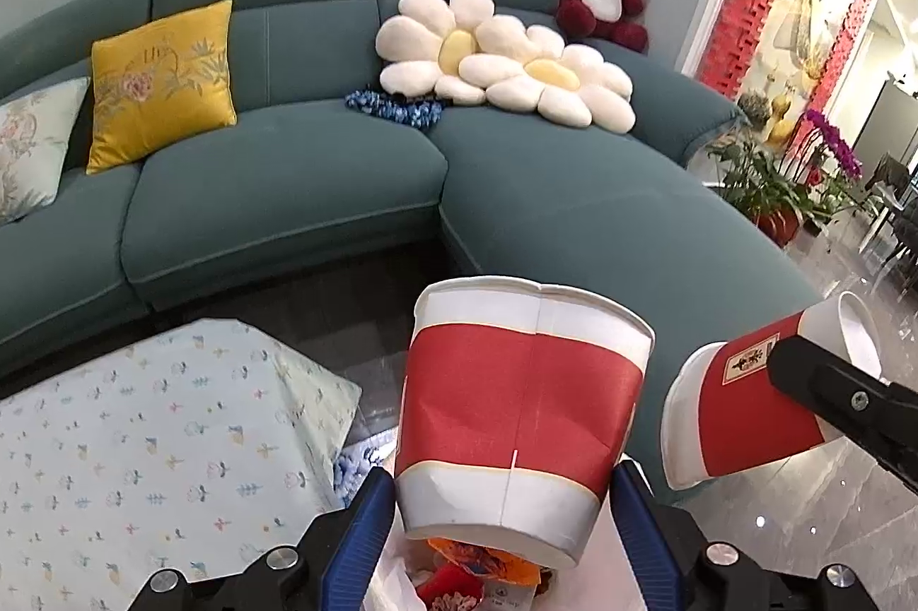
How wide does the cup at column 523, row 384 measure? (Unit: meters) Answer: I'd say 0.064 m.
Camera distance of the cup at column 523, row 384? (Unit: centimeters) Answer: It's about 12.1 cm away.
